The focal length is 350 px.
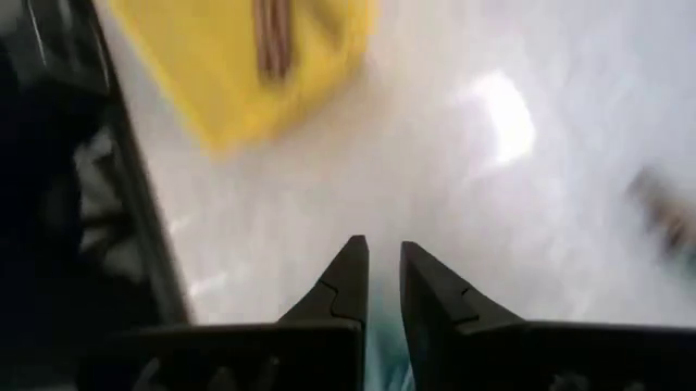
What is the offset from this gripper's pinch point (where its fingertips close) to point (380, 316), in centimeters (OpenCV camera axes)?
(0.4, 5.5, 10.8)

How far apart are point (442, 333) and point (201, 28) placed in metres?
0.262

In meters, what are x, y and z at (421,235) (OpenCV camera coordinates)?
(0.040, 0.023, 0.215)

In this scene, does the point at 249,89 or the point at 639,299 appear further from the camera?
the point at 249,89

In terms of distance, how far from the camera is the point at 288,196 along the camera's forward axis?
23.5 centimetres

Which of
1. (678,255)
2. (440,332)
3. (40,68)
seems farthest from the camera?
(40,68)

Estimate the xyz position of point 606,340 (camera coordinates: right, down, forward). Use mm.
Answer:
(27, 15, 37)

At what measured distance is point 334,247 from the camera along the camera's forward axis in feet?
0.743

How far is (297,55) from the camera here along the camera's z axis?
0.231 m

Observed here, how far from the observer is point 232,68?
24.0 cm

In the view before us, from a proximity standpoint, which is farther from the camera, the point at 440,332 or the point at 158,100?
the point at 158,100

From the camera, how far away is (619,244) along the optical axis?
0.633ft

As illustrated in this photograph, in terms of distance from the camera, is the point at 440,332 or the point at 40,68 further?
the point at 40,68

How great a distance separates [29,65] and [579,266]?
1.143 ft

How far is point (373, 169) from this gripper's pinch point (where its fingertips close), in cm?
12.0

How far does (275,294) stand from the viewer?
0.764ft

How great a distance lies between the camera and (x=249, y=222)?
240 millimetres

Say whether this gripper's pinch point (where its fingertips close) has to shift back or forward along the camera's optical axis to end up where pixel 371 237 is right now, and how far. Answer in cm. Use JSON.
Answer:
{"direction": "forward", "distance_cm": 11.3}

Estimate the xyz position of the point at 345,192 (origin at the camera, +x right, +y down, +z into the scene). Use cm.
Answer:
(-0.7, -0.3, 22.7)

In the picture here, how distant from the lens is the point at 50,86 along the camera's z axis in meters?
0.226

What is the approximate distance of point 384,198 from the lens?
22.1 centimetres

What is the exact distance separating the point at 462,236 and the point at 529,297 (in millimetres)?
50

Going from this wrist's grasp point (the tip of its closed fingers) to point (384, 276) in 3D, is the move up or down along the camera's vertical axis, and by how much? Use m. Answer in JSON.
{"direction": "down", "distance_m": 0.030}

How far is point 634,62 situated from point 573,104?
3.8 centimetres

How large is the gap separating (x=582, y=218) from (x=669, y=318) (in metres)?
0.067

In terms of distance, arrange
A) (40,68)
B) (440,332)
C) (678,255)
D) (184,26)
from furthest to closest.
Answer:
(184,26) → (40,68) → (678,255) → (440,332)

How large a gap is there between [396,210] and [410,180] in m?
0.020
